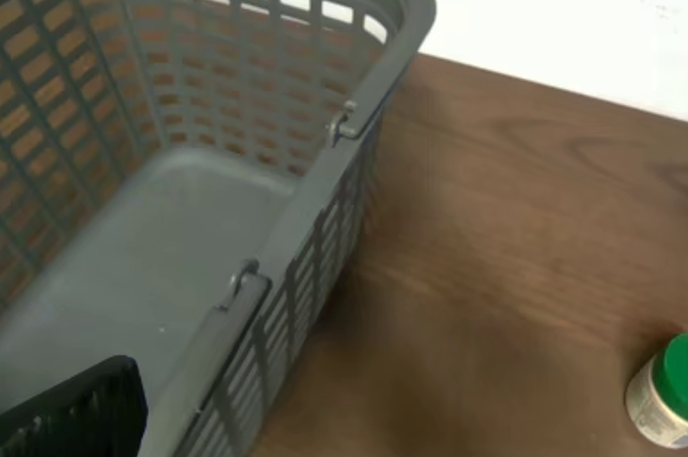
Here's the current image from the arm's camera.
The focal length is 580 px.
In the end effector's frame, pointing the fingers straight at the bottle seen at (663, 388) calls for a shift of 19.0 cm right and 26.2 cm down.
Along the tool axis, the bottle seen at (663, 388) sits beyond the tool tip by 25.8 cm.
